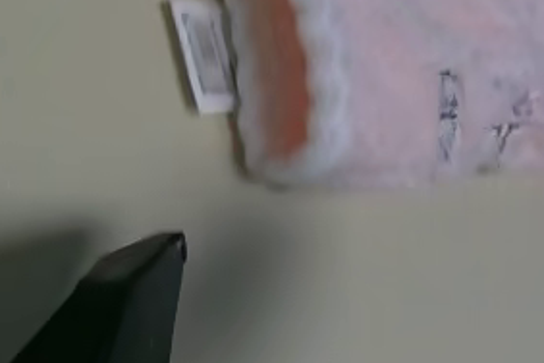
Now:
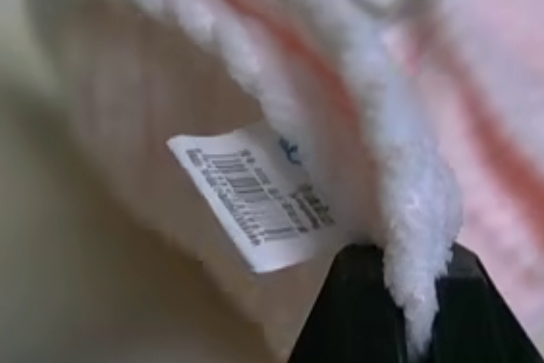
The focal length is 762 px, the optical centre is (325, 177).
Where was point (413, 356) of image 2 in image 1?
on the gripper
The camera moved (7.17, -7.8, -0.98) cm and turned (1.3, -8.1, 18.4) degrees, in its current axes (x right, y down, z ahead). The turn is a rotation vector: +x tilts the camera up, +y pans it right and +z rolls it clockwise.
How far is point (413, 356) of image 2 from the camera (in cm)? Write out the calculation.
Same point in image 1: it moves with the camera, so can't triangulate
Depth by eye: about 8.9 cm
